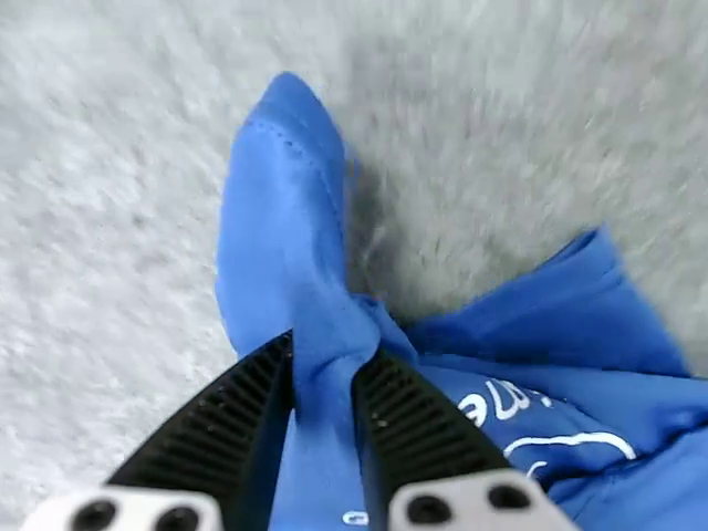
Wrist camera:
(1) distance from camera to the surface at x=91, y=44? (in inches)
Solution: 6.9 in
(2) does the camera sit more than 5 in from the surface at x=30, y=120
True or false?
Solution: true
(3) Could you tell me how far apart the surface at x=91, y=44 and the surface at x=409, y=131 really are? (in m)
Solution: 0.115 m
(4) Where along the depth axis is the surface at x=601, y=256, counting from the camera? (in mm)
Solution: 186 mm
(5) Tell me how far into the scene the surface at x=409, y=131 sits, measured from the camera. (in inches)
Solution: 7.1 in
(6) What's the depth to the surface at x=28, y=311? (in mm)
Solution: 203 mm
